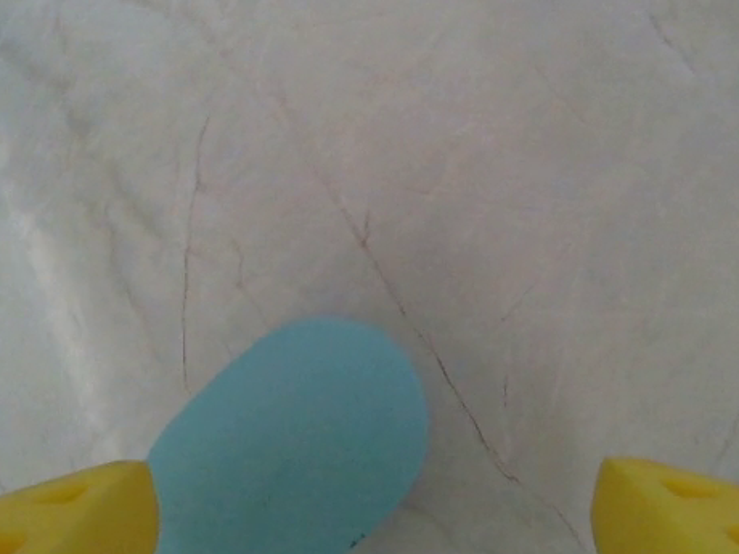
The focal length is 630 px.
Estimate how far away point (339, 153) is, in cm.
14.1
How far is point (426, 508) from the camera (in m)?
0.137
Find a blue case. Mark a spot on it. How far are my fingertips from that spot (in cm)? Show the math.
Where the fingertips would meet: at (373, 493), depth ≈ 9.3 cm
Blue case: at (293, 460), depth ≈ 11.3 cm
Forward = object depth − fingertip depth = 11.3 − 9.3 = 2.0 cm
Right of the fingertips ≈ -1.4 cm
Down from the fingertips ≈ 0.2 cm
Total distance = √(forward² + right² + down²) = √(2.0² + (-1.4)² + 0.2²) = 2.4 cm
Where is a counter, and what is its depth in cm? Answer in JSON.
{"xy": [532, 111], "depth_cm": 13.9}
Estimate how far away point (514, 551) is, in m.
0.136
